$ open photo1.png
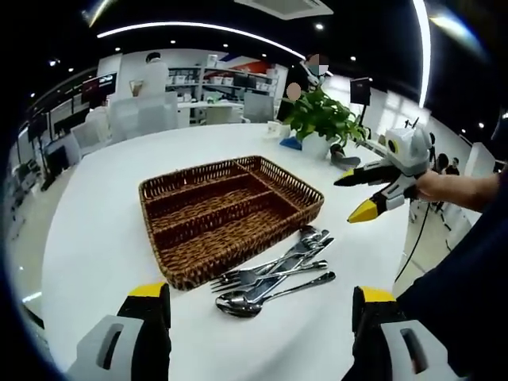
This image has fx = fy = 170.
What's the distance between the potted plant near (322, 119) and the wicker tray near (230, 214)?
~56.9 cm

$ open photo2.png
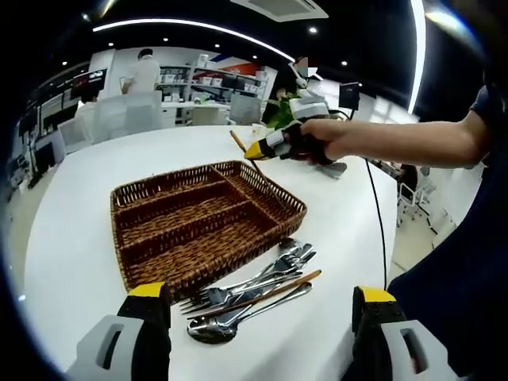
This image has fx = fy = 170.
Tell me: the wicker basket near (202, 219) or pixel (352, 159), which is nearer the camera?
the wicker basket near (202, 219)

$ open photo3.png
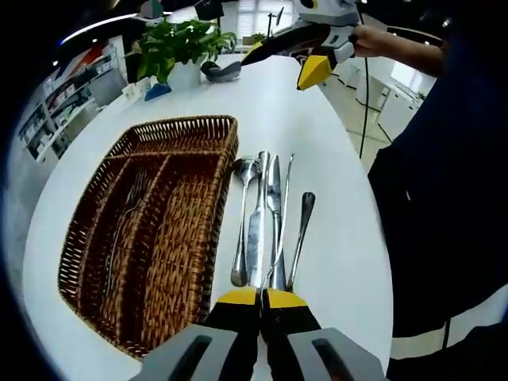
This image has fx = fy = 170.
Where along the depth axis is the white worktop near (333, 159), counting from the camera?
~28.7 cm

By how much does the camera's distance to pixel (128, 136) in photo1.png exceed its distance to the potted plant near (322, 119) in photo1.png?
~10.9 cm

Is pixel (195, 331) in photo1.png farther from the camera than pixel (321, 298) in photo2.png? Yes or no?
no

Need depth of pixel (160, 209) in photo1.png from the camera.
~28.5 cm

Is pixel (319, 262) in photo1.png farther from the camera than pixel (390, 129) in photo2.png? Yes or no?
yes

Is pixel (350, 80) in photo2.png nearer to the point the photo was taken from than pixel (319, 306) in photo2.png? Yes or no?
no

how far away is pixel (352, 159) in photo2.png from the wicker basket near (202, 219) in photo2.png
~142.9 cm

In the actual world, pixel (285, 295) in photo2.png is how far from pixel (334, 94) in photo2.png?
~572.9 cm

